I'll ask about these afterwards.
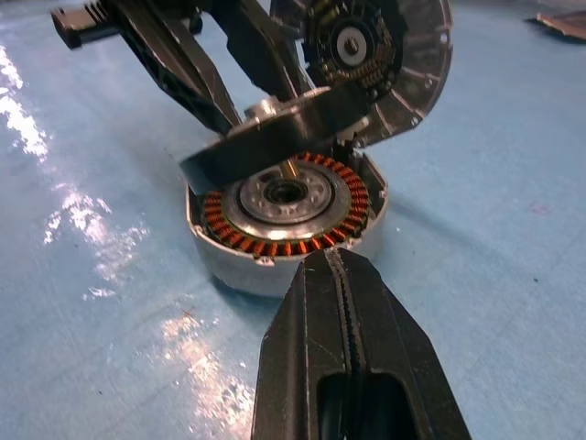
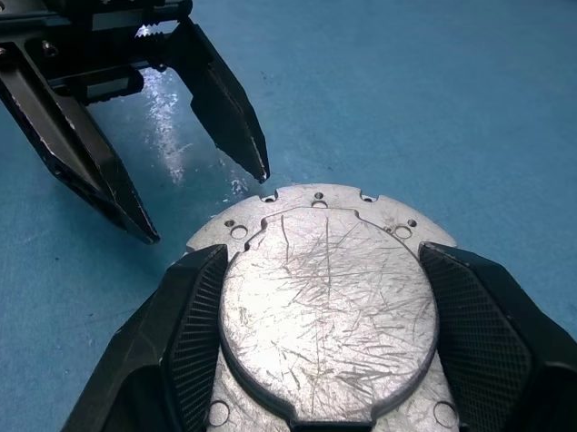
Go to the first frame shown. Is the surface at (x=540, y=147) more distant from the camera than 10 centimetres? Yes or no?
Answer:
yes
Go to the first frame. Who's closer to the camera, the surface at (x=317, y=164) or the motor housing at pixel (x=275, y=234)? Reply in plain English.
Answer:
In the comparison between the surface at (x=317, y=164) and the motor housing at pixel (x=275, y=234), the closer to the camera is the motor housing at pixel (x=275, y=234).
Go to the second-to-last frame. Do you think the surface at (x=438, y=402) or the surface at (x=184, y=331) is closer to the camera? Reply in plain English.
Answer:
Between the surface at (x=438, y=402) and the surface at (x=184, y=331), the one that comes first in depth is the surface at (x=438, y=402).
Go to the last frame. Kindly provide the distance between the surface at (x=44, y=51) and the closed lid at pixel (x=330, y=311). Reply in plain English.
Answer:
Taking depth into account, the surface at (x=44, y=51) and the closed lid at pixel (x=330, y=311) are 12.5 centimetres apart.
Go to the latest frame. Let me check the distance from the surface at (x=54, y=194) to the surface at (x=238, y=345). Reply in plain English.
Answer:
The distance separating the surface at (x=54, y=194) and the surface at (x=238, y=345) is roughly 13.7 centimetres.
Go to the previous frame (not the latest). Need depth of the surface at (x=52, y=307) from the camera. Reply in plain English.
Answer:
Along the camera's viewing axis, the surface at (x=52, y=307) is 17.3 centimetres out.
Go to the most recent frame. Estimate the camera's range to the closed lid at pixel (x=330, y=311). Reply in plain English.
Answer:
The z-distance from the camera to the closed lid at pixel (x=330, y=311) is 8.6 centimetres.
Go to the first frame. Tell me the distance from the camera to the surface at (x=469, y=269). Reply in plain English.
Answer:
From where the picture was taken, the surface at (x=469, y=269) is about 17.7 centimetres away.
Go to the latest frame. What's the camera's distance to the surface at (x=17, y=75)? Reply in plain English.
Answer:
Relative to the camera, the surface at (x=17, y=75) sits at a depth of 10.9 centimetres.
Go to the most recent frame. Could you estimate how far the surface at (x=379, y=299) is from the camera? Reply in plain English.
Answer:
The surface at (x=379, y=299) sits 8.9 centimetres from the camera.
